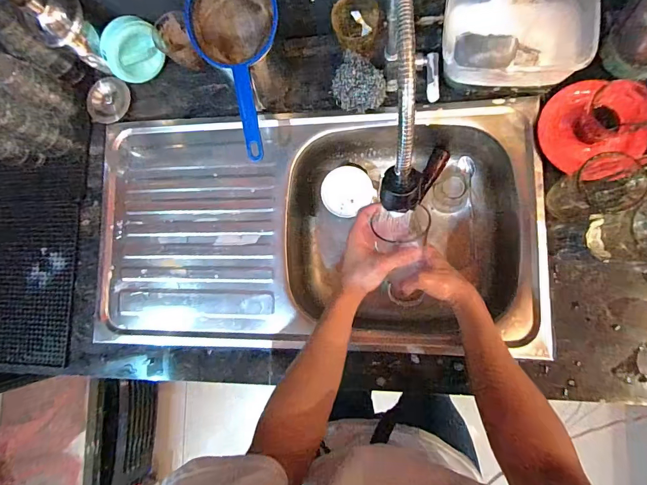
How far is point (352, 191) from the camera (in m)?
0.69
